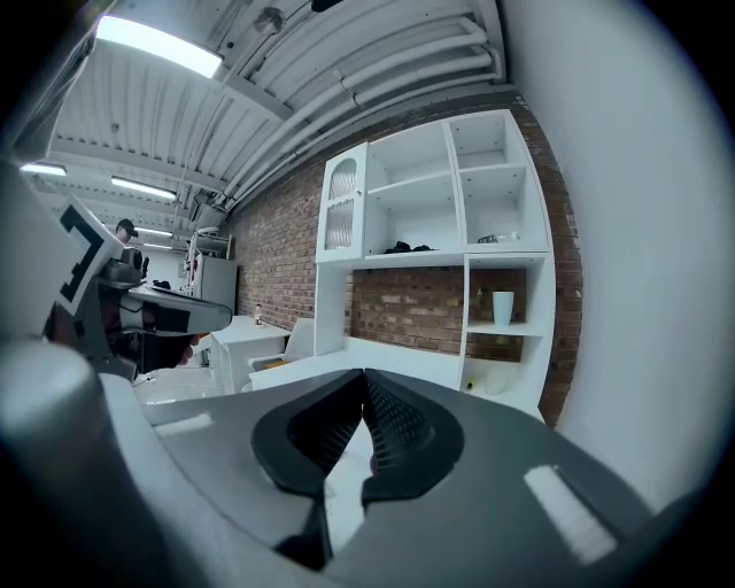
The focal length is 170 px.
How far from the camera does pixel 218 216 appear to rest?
126.91 inches

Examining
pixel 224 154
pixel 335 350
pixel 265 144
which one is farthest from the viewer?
pixel 224 154

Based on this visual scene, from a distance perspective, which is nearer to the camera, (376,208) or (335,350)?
(376,208)

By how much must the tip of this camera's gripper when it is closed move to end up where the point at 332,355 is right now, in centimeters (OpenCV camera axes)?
(-17.9, 31.8, 86.2)

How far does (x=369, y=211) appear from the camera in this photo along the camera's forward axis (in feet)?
2.65

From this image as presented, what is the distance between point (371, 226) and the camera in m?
0.83

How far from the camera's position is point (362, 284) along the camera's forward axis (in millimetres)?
1168

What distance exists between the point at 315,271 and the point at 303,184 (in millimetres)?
1045

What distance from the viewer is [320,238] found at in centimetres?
92.6

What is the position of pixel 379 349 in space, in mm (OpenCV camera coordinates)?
(86, 336, 975)

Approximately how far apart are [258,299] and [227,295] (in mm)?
823

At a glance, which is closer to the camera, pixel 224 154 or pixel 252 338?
pixel 252 338

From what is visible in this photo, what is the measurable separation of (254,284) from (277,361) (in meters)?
1.28

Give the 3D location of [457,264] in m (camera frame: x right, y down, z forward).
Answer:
(0.440, -0.126, 0.766)

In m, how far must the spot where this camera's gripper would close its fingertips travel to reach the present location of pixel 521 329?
0.65

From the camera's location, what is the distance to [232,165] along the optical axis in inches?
82.86

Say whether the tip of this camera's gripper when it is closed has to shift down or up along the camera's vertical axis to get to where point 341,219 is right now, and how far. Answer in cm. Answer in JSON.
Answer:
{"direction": "up", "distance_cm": 42.7}

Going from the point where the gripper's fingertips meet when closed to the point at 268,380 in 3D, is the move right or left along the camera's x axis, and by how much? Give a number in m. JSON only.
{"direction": "left", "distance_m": 0.370}

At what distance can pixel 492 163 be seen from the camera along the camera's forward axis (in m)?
0.66

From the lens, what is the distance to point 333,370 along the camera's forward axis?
0.76 m

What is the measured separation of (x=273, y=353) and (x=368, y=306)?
91.3 cm

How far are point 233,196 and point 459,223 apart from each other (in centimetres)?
352.5

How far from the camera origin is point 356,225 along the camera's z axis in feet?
2.60

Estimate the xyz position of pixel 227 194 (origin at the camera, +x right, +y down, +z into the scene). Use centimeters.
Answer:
(-234.5, -166.3, 232.1)

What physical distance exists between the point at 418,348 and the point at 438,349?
0.11m

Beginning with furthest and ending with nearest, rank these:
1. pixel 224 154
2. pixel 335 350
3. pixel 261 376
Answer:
pixel 224 154 → pixel 335 350 → pixel 261 376

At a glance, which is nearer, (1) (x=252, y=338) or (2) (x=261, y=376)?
(2) (x=261, y=376)
